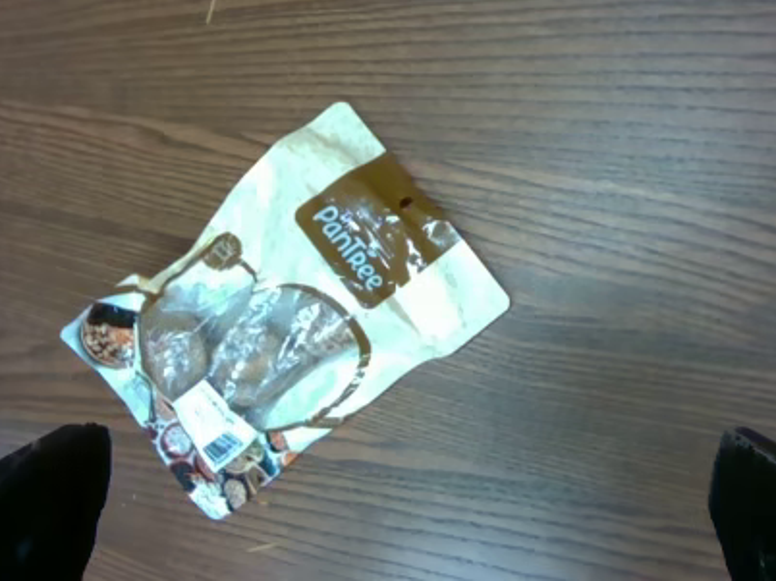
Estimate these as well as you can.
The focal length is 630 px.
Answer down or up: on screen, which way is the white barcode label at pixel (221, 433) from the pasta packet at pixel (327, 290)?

down

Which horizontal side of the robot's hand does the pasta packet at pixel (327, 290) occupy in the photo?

left

